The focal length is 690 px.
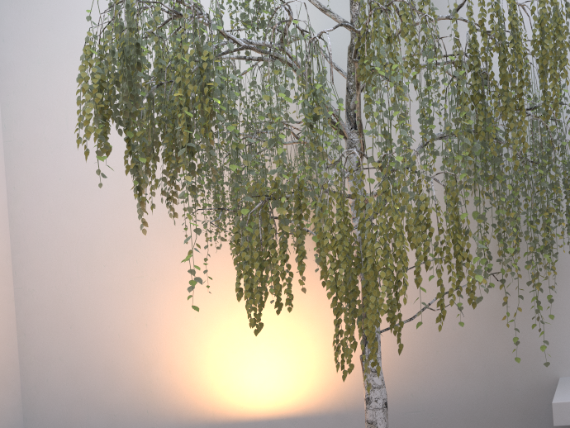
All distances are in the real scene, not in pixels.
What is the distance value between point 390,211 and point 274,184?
1.82 feet

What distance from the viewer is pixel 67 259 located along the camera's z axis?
15.2ft

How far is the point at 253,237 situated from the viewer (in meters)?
2.54

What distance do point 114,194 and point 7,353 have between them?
1.12 m

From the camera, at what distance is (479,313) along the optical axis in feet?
11.7

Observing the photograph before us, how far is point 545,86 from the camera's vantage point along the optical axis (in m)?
2.69

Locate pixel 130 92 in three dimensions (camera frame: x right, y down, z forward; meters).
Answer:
(-0.52, -0.42, 2.76)

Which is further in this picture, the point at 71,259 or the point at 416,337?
the point at 71,259

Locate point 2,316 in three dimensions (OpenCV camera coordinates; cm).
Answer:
(-158, 62, 466)

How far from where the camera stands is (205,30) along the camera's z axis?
2.57m

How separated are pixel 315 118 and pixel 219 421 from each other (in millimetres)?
2241

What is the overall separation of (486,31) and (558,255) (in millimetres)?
1432

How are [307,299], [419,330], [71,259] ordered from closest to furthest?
[419,330] < [307,299] < [71,259]

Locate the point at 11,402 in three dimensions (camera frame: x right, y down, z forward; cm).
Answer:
(-153, 113, 463)

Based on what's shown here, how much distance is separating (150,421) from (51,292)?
98 cm

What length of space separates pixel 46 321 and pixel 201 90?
259 cm

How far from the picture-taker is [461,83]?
2358mm

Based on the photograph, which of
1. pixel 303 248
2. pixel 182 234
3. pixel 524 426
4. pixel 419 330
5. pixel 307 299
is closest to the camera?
pixel 303 248

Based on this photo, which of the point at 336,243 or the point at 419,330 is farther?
the point at 419,330

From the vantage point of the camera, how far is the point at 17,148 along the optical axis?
482 cm

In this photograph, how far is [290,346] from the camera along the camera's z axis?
401 centimetres

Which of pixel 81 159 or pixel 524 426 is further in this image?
pixel 81 159

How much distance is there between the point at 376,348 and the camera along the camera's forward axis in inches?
88.0
